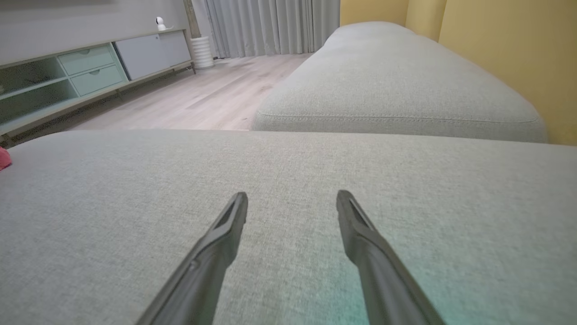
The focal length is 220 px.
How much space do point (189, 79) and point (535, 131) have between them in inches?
113.44

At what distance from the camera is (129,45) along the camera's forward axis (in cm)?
187.0

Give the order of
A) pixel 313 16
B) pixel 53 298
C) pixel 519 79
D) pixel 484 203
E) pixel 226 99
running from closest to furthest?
pixel 53 298 → pixel 484 203 → pixel 519 79 → pixel 226 99 → pixel 313 16

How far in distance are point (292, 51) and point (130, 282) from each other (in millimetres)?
3690

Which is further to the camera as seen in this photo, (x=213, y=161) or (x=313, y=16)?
(x=313, y=16)

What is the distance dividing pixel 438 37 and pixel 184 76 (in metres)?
2.630

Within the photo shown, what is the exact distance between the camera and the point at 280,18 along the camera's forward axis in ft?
9.960

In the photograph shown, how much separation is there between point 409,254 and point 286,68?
8.579 feet

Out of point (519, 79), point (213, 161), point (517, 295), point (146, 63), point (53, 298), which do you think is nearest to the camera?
point (517, 295)

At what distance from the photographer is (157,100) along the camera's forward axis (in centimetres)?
190.1

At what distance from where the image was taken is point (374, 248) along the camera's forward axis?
7.3cm

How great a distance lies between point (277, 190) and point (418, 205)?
3.86 inches

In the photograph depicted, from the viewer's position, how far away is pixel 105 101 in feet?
6.833

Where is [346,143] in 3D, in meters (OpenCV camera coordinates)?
(0.063, -0.041, 0.243)

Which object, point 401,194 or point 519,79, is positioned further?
point 519,79

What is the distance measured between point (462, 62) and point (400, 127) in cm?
37.0

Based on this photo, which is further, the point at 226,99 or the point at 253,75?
the point at 253,75

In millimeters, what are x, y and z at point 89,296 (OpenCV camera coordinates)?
(-108, 63, 115)

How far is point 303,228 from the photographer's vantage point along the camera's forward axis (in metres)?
0.138

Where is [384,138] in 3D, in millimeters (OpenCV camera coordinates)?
(108, -47, 250)

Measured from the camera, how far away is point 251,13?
3.099m

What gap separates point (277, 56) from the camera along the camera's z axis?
3.137m

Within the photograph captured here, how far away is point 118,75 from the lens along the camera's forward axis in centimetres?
184.4
